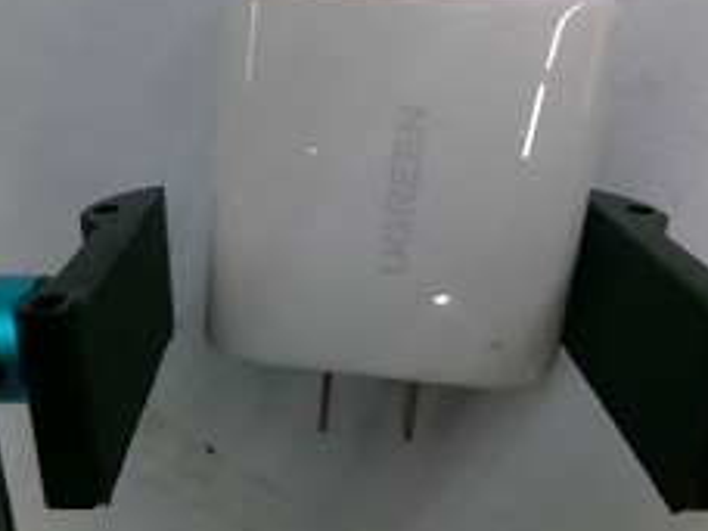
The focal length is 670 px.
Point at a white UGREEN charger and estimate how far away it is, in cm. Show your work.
Position in the image: (411, 110)
Endpoints: (220, 158), (584, 195)
Apparent size = √((584 - 220)² + (195 - 158)²) = 366 px
Physical size ≈ 4.4 cm
Distance = focal length · physical size / apparent size = 670 · 4.4 / 366 = 8.1 cm
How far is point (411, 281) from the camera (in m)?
0.09
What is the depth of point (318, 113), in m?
0.08
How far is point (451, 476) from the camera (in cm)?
11.9
